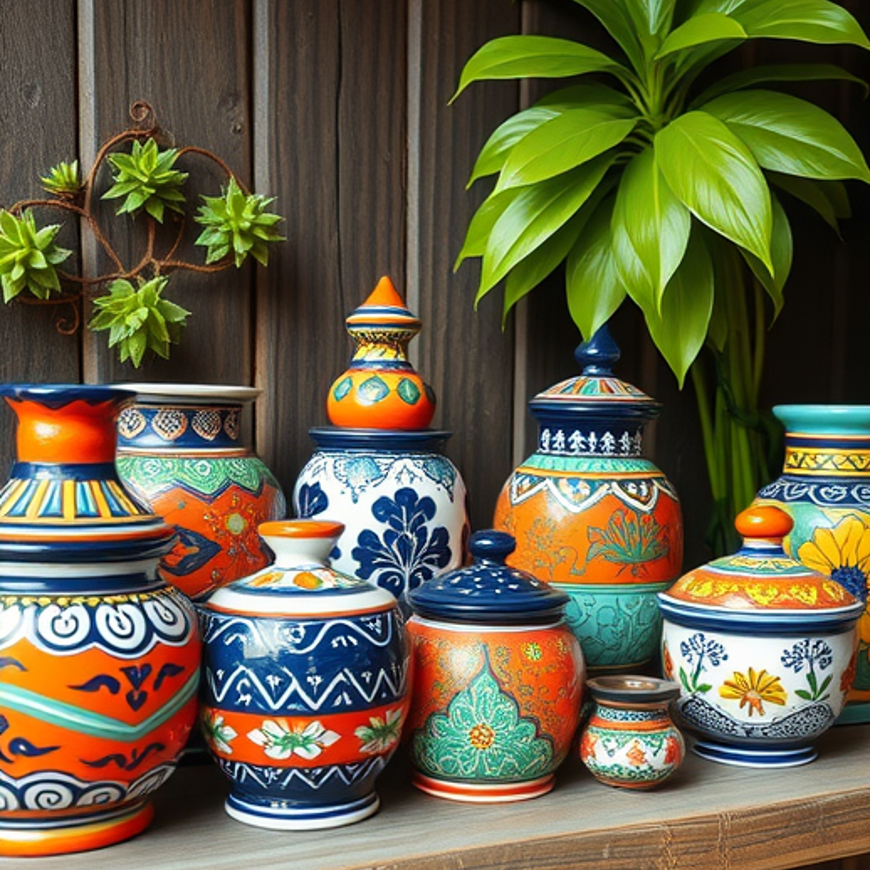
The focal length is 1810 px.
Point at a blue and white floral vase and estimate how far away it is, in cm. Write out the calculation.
Location: (387, 461)
Edges: (375, 289), (407, 612)
Apparent size = sqrt((407 - 375)^2 + (612 - 289)^2) = 325 px
True size: about 20.3 cm
Depth = focal length * true size / apparent size = 1810 * 20.3 / 325 = 113.1 cm
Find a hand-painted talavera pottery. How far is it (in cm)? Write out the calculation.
Location: (598, 511)
Edges: (580, 348), (618, 669)
Apparent size = sqrt((618 - 580)^2 + (669 - 348)^2) = 323 px
True size: about 20.9 cm
Depth = focal length * true size / apparent size = 1810 * 20.9 / 323 = 117.1 cm
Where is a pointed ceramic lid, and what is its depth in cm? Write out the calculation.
Location: (761, 578)
Edges: (660, 592), (859, 600)
Apparent size = sqrt((859 - 660)^2 + (600 - 592)^2) = 199 px
True size: about 12.2 cm
Depth = focal length * true size / apparent size = 1810 * 12.2 / 199 = 111.0 cm
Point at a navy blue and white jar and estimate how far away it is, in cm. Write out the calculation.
Location: (303, 682)
Edges: (299, 521), (303, 827)
Apparent size = sqrt((303 - 299)^2 + (827 - 521)^2) = 306 px
True size: about 16.4 cm
Depth = focal length * true size / apparent size = 1810 * 16.4 / 306 = 97.0 cm
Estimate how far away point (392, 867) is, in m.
0.948
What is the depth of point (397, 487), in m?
1.115
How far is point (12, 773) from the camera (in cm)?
90.8
